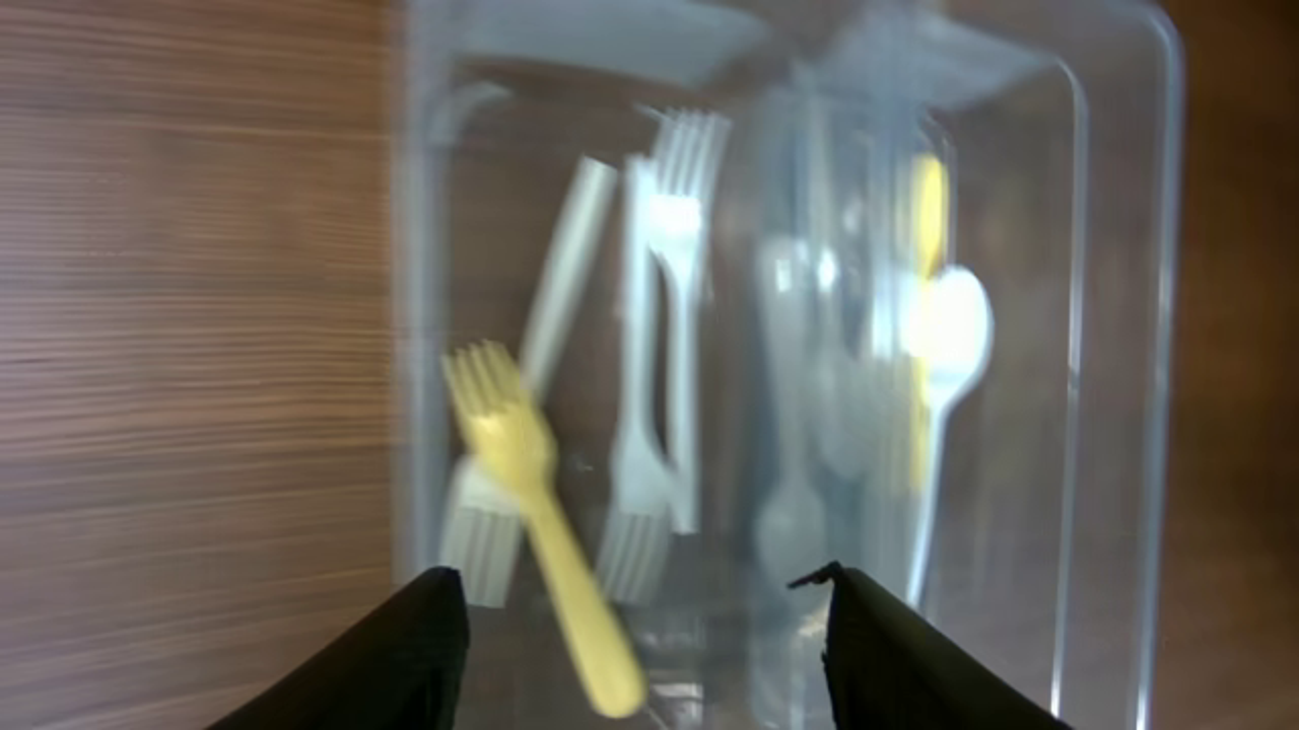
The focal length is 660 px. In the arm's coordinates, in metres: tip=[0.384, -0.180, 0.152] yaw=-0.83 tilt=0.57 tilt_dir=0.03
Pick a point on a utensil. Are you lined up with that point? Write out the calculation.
Utensil: pixel (498, 414)
Going straight down, the gripper lands at: (477, 442)
Offset right in the image ~ 0.007 m
Offset up in the image ~ 0.010 m
Image right, in the arm's axes = (cos(yaw), sin(yaw)) = (cos(-0.83), sin(-0.83)) = (0.675, -0.738)
Image up, in the arm's axes = (-sin(yaw), cos(yaw)) = (0.738, 0.675)
Move = offset right * image right + offset up * image up = 0.007 * (0.675, -0.738) + 0.010 * (0.738, 0.675) = (0.012, 0.002) m
New position = tip + move = (0.384, -0.180) + (0.012, 0.002) = (0.396, -0.178) m
Length of the move = sqrt(0.012**2 + 0.002**2) = 0.012 m
Lined up (within 0.02 m)? 0.012 < 0.02, so yes
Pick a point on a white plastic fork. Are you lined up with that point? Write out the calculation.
White plastic fork: pixel (693, 140)
Going straight down, the gripper lands at: (477, 442)
Offset right in the image ~ 0.086 m
Offset up in the image ~ 0.121 m
Image right, in the arm's axes = (cos(yaw), sin(yaw)) = (cos(-0.83), sin(-0.83)) = (0.675, -0.738)
Image up, in the arm's axes = (-sin(yaw), cos(yaw)) = (0.738, 0.675)
Move = offset right * image right + offset up * image up = 0.086 * (0.675, -0.738) + 0.121 * (0.738, 0.675) = (0.147, 0.018) m
New position = tip + move = (0.384, -0.180) + (0.147, 0.018) = (0.531, -0.162) m
Length of the move = sqrt(0.147**2 + 0.018**2) = 0.148 m
Lined up (within 0.02 m)? 0.148 >= 0.02, so no
